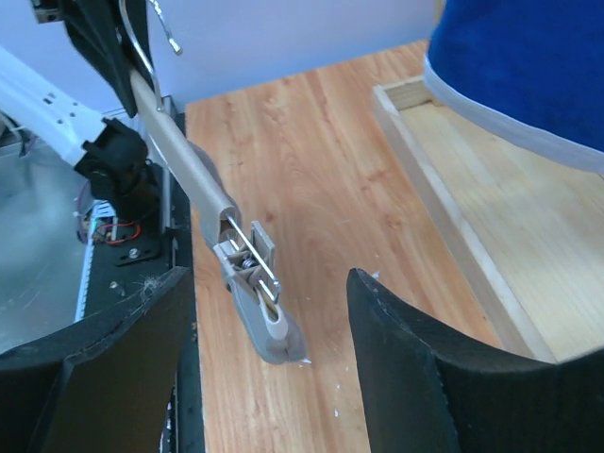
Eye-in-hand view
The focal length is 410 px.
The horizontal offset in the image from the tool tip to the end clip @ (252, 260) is 1.1 centimeters to the left.
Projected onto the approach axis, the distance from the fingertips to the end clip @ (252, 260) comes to 3.9 centimeters.
